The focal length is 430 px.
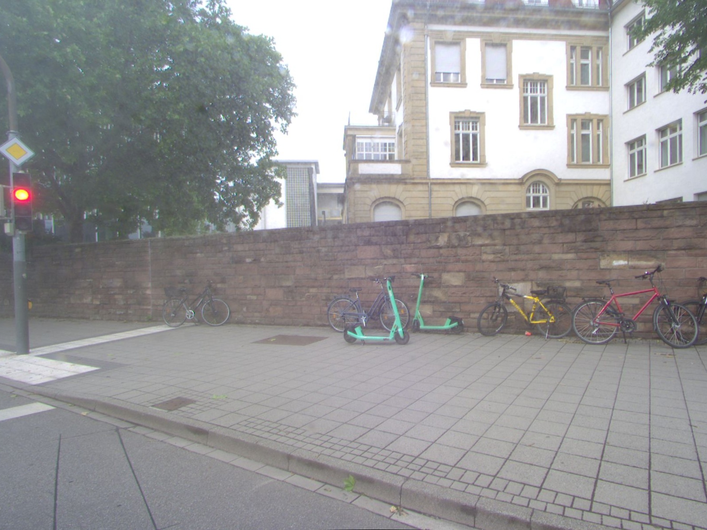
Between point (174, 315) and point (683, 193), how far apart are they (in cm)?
2175

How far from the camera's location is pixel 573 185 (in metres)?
24.4

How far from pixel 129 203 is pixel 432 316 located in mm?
12049

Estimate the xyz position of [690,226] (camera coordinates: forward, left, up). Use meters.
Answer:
(6.91, -5.59, 0.61)

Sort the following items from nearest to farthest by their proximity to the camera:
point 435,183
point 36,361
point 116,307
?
1. point 36,361
2. point 116,307
3. point 435,183

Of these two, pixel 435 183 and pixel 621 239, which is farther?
pixel 435 183

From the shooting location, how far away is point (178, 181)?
2423 centimetres

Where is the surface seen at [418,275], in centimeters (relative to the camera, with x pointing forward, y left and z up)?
(869, -132, -21)

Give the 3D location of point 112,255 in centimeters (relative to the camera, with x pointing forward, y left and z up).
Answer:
(1331, 713, 28)

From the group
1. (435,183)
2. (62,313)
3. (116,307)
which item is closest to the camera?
(116,307)

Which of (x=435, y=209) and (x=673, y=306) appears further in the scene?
(x=435, y=209)

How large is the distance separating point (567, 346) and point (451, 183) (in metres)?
18.2

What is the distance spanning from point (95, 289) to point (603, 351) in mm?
13769

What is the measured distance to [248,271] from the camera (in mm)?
10970

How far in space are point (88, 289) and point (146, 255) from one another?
2879 mm

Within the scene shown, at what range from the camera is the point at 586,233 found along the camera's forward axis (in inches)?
298

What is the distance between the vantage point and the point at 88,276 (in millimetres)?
13893

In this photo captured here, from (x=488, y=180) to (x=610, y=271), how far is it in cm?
1756

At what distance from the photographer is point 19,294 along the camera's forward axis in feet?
51.2

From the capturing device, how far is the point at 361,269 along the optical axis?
957 cm

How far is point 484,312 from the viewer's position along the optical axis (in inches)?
306

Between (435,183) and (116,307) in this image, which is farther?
(435,183)

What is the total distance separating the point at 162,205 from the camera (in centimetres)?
2263
